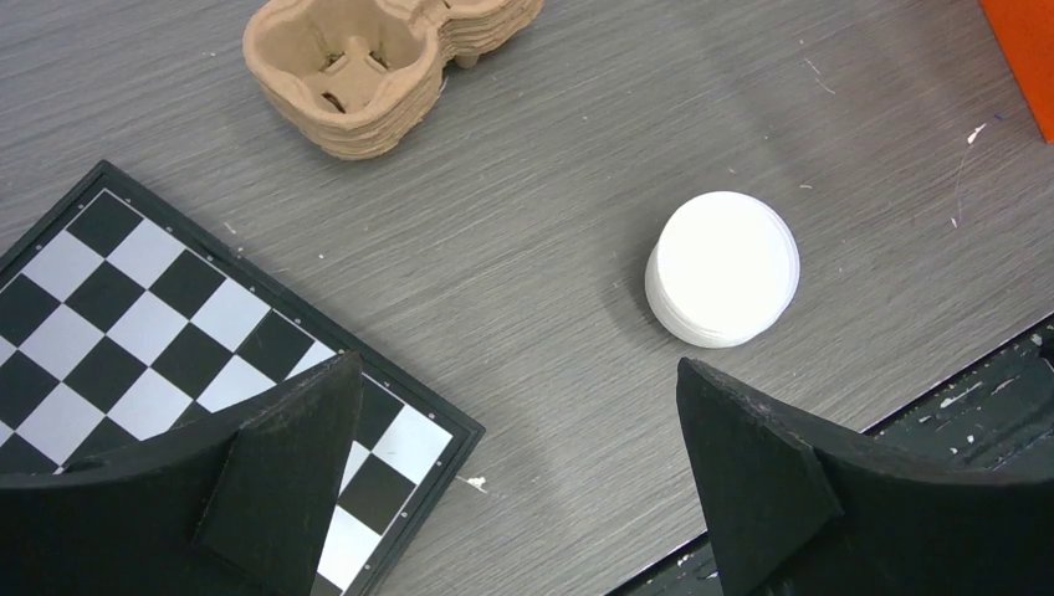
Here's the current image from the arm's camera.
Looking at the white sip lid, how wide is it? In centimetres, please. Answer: 8.9cm
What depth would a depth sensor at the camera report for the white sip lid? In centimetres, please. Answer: 33.8cm
